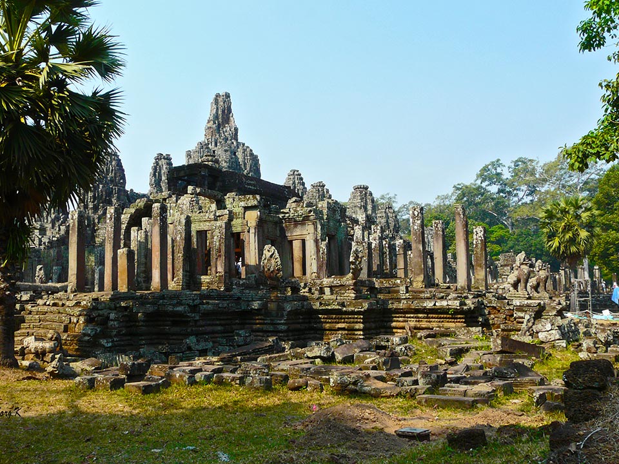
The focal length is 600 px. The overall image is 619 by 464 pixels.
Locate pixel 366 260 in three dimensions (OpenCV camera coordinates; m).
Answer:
(2.52, 1.24, 26.50)

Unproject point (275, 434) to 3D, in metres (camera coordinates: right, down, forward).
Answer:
(-0.37, 2.15, 6.39)

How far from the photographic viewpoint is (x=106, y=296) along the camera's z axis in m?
13.7

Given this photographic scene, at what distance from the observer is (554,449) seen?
13.8ft

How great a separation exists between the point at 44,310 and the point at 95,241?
22.6 m

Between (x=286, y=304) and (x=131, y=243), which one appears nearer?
(x=286, y=304)

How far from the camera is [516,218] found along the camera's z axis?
7042 cm

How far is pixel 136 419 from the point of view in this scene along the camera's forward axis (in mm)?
7124

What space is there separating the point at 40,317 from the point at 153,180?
33865mm

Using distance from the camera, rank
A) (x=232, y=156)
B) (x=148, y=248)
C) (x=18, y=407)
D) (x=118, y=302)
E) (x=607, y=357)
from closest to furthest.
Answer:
1. (x=18, y=407)
2. (x=607, y=357)
3. (x=118, y=302)
4. (x=148, y=248)
5. (x=232, y=156)

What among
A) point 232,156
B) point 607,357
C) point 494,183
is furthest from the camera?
point 494,183

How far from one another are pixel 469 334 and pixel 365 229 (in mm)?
16685

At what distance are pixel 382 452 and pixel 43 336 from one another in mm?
9885

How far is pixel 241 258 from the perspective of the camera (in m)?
30.5

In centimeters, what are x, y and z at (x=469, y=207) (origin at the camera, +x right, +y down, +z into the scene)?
(2029, -315, 7609)

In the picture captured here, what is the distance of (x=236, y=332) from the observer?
14.8 meters

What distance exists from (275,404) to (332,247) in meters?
20.6

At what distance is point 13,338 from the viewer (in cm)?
1079

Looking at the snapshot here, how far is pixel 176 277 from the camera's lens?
22.3 meters

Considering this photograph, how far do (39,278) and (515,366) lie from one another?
82.1 ft

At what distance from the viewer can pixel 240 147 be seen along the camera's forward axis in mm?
55254

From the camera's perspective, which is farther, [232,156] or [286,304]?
[232,156]
